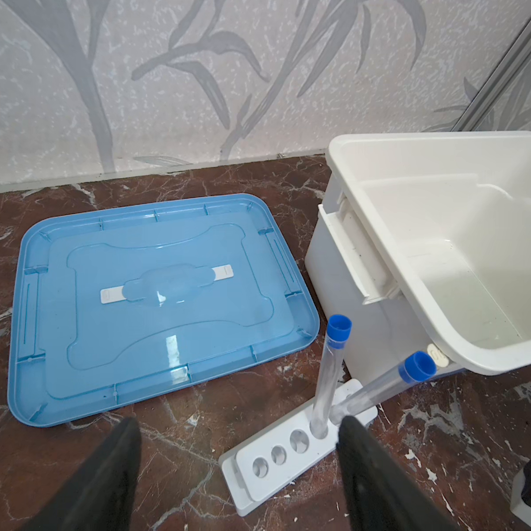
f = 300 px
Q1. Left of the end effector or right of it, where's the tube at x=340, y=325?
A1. Right.

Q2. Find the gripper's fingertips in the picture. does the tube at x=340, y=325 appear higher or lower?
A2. Higher.

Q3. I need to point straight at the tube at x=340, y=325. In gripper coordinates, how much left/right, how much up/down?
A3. Right 7.3 centimetres / down 4.3 centimetres.

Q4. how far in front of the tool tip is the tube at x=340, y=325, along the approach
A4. 10.7 centimetres.

